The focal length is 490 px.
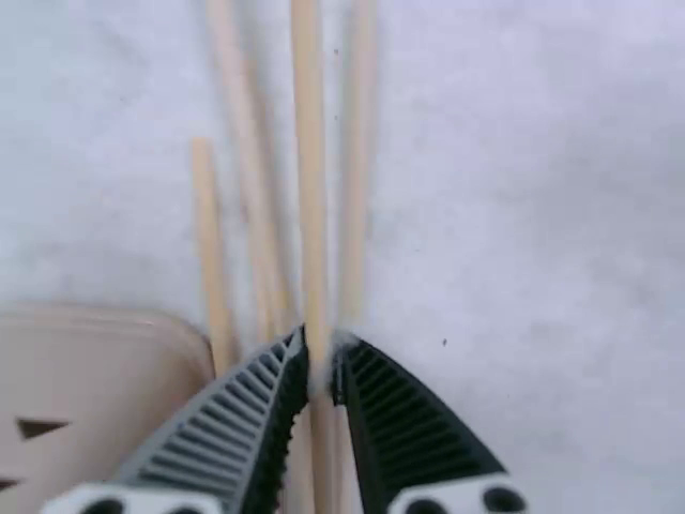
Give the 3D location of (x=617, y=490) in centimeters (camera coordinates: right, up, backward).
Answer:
(10.4, -8.8, -17.8)

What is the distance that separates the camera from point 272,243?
14.6 centimetres

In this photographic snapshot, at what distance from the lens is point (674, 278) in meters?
0.14

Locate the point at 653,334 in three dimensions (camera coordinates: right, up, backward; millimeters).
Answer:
(99, -26, -150)

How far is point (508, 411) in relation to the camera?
0.541 feet

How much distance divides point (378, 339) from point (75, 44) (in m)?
0.12

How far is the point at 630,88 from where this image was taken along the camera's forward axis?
124mm

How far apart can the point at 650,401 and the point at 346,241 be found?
0.376 ft

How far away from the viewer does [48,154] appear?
0.14 metres

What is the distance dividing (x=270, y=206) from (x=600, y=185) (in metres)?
0.09

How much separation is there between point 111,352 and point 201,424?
59 mm

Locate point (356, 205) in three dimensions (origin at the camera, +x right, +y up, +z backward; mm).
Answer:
(7, 13, -140)

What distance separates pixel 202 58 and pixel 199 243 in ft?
0.17

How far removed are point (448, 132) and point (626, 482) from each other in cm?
14.5

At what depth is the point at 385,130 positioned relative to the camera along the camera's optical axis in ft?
0.43

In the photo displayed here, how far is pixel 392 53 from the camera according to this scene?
124mm

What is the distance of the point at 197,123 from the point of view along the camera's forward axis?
132 mm

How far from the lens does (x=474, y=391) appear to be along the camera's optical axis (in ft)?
0.53
